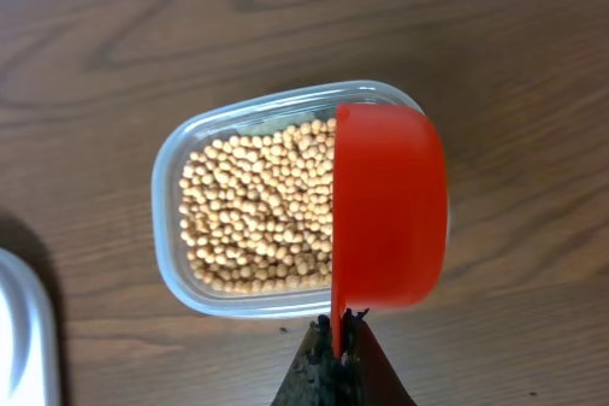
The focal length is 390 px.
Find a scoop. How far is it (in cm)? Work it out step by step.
Pixel: (391, 205)
Opposite edges: (334, 229), (446, 231)
Size in pixels = sqrt((446 - 334)^2 + (231 - 229)^2) = 112 px
Physical size: about 2.7 cm
Distance from the camera = focal length * physical size / size in pixels = 390 * 2.7 / 112 = 9.4 cm
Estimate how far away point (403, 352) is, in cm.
25.8
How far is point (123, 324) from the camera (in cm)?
29.5
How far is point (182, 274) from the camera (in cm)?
21.9
